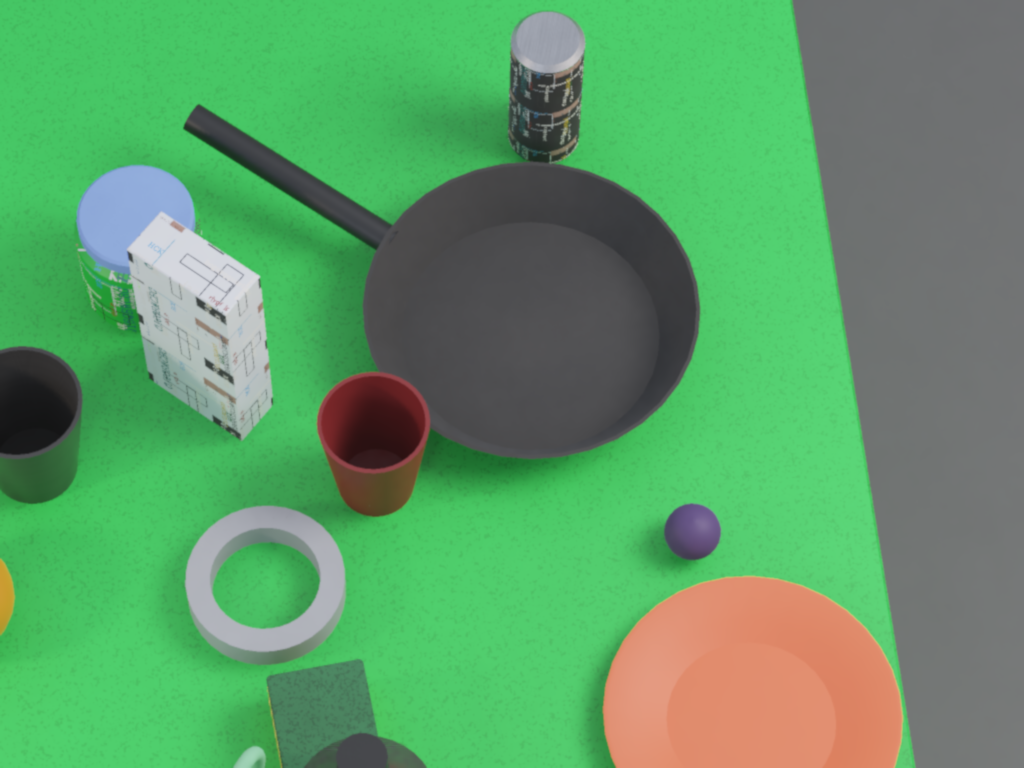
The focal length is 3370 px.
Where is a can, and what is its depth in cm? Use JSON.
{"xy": [545, 86], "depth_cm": 239.9}
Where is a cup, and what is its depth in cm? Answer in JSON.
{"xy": [374, 440], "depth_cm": 237.7}
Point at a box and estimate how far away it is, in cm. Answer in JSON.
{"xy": [201, 325], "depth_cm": 226.7}
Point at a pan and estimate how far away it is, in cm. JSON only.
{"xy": [512, 298], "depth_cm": 244.4}
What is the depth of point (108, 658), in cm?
231.5
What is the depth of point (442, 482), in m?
2.380
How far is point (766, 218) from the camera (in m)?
2.482
